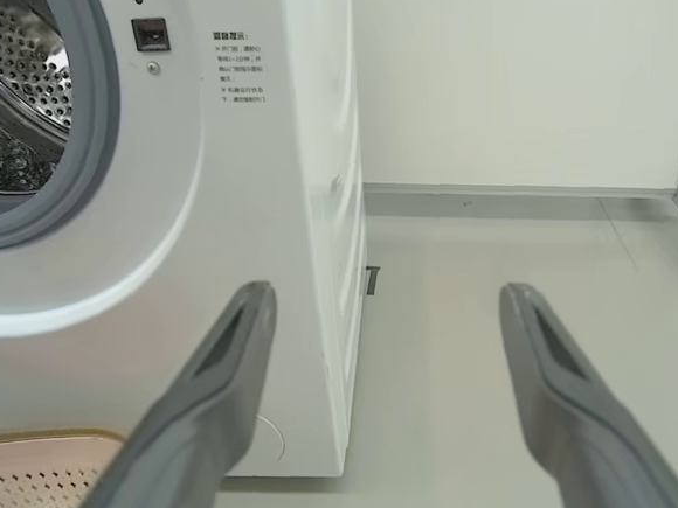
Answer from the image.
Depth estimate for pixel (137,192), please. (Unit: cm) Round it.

About 43 cm.

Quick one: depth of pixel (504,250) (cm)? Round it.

The camera is 97 cm from pixel (504,250).

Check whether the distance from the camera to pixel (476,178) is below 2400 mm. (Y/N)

Y

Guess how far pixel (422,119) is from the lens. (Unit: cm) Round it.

The camera is 96 cm from pixel (422,119).

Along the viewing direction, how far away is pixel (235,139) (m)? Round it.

Maybe 0.38 m.

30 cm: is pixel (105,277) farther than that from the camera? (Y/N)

Y

